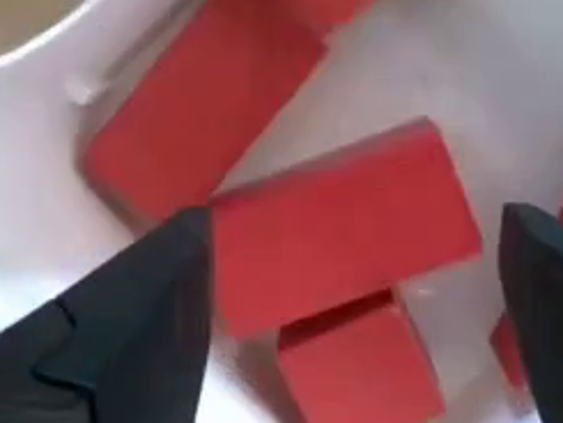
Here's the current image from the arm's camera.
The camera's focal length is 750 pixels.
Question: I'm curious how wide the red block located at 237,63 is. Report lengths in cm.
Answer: approx. 2.9 cm

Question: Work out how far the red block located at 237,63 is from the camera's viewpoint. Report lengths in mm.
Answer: approx. 177 mm

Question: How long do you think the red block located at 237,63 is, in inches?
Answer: approx. 2.4 in

